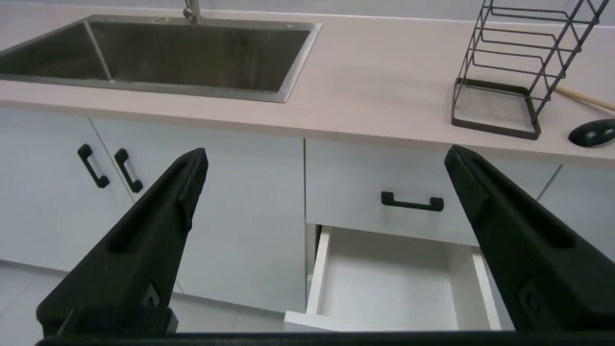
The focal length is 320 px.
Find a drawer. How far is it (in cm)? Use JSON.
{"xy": [396, 283], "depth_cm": 72.8}
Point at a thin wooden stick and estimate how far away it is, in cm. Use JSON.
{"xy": [571, 94], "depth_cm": 53.7}
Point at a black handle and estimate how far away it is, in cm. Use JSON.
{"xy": [135, 185], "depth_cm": 63.6}
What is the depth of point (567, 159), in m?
0.427
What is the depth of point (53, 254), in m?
0.952
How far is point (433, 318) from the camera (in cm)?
67.0
